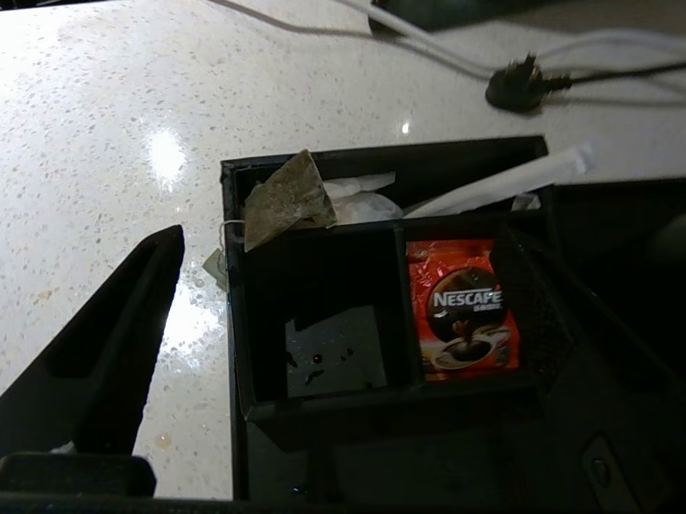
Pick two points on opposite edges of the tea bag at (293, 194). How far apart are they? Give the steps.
Real span ≈ 3.7 cm
Edge pixels: (244, 209), (323, 186)
Apparent span = sqrt((323 - 244)^2 + (209 - 186)^2) = 82 px
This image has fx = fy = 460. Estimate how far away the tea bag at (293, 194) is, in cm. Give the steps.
Distance from the camera = focal length * real span / apparent span = 460 * 3.7 / 82 = 20.8 cm
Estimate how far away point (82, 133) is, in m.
0.329
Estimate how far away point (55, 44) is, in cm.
35.9
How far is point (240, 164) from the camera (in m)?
0.216
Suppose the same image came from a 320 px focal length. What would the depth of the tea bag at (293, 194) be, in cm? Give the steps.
Distance from the camera = focal length * real span / apparent span = 320 * 3.7 / 82 = 14.4 cm
